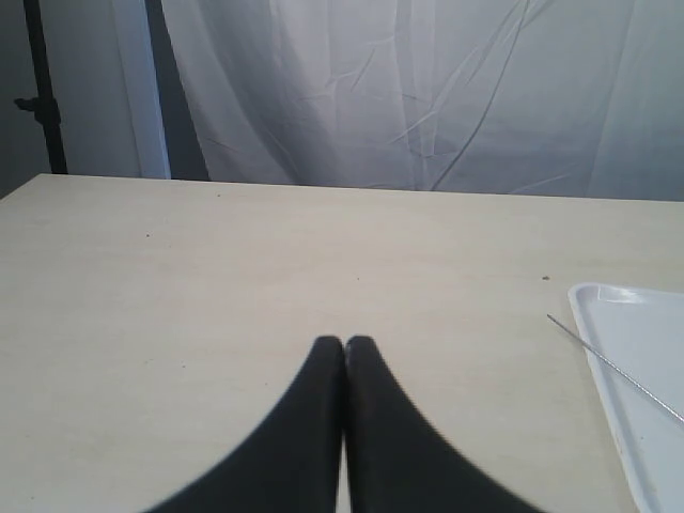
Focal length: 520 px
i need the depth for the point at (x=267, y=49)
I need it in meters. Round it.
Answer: 0.80 m.
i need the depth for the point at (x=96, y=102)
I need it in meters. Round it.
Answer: 1.02 m.
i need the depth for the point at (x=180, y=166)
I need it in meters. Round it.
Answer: 1.05 m.
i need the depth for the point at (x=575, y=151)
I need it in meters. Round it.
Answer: 0.81 m.
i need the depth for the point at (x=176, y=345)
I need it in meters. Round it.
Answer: 0.41 m.
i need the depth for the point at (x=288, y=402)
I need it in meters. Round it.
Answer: 0.09 m.
